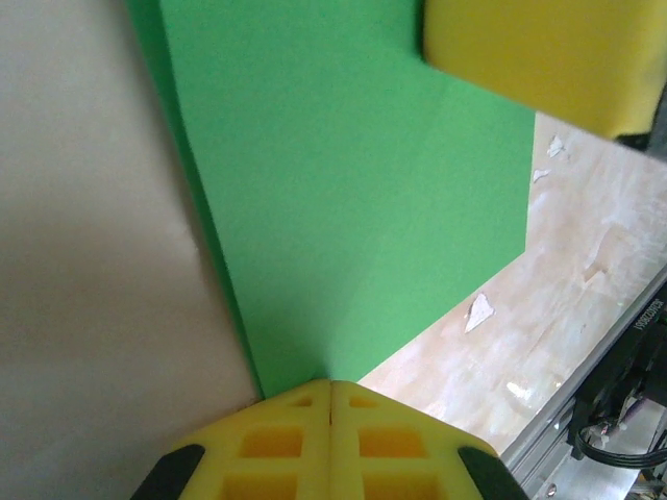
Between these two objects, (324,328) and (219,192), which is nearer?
(219,192)

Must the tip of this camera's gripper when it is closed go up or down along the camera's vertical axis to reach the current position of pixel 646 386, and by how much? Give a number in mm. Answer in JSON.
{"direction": "down", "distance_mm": 61}

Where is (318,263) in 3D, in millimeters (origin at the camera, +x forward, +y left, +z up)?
(80, 2, -2)

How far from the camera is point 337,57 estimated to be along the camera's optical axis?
0.221 ft

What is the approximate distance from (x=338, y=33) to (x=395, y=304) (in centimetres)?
6.1

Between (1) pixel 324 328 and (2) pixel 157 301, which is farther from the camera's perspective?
(1) pixel 324 328

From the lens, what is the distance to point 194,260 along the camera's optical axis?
0.064 meters

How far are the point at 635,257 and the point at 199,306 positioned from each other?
26.3 cm

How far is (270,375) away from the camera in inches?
3.18

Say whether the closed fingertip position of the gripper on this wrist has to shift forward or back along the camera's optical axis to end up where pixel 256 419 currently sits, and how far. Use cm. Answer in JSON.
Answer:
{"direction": "back", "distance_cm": 2.0}

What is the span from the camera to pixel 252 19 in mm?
57

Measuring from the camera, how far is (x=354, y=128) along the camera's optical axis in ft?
0.245

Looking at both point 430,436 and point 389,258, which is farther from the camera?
point 389,258

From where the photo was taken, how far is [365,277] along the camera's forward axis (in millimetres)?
90

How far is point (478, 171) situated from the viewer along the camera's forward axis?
0.343 feet

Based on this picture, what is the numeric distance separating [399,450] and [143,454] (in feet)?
0.147

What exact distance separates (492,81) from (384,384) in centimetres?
7.7

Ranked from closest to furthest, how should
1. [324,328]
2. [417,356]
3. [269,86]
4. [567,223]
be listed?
1. [269,86]
2. [324,328]
3. [417,356]
4. [567,223]

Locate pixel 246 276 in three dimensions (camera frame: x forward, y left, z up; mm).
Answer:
(70, 14, -4)

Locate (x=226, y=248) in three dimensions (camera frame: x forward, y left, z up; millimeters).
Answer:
(65, 16, 1)

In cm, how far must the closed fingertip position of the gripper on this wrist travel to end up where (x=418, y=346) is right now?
3.3

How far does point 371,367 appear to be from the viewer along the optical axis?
0.102 meters

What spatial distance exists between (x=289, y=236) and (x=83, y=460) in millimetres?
48

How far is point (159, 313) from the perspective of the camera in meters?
0.063

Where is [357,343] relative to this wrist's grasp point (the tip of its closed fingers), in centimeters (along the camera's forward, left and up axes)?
(0.2, -0.6, 1.3)

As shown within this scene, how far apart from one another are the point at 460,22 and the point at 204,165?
0.049m

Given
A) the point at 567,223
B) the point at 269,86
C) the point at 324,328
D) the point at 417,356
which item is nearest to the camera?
the point at 269,86
